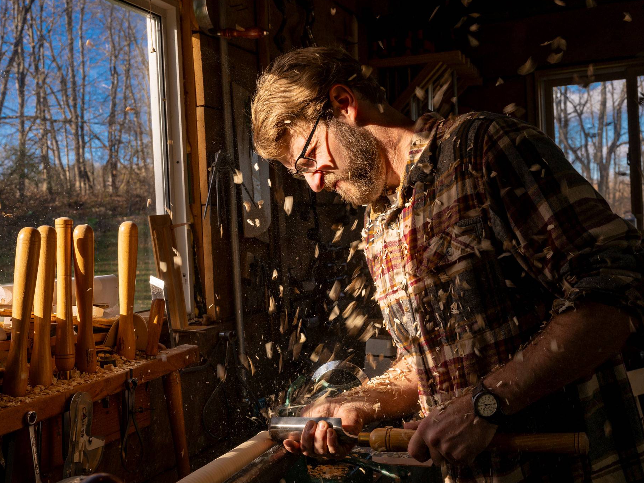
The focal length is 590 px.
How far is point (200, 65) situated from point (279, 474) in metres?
2.00

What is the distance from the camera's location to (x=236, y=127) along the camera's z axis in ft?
9.10

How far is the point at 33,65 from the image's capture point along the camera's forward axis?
6.66 ft

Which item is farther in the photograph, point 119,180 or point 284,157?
point 119,180

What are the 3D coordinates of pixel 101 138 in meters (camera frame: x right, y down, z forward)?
(-0.85, -0.40, 2.30)

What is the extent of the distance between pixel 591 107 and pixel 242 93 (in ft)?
11.5

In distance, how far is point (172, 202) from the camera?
2.60 meters

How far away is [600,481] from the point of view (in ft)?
3.74

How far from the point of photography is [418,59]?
13.5ft

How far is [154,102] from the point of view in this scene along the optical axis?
2.54m

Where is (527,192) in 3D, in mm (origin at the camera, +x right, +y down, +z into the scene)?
(371, -89, 1069)

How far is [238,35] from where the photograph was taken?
260 centimetres

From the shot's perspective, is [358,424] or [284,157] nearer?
[358,424]

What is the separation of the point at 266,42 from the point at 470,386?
7.82 feet

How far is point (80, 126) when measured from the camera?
2.20 metres

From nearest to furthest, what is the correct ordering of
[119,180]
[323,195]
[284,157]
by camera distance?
[284,157], [119,180], [323,195]

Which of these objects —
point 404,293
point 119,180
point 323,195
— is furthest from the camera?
point 323,195

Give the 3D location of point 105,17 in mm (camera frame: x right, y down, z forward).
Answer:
(-832, -860, 2287)

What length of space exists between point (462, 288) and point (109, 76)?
1.76m

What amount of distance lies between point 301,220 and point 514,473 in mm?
2419

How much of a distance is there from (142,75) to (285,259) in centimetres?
124

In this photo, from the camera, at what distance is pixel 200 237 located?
2635 mm

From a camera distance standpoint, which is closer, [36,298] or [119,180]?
[36,298]
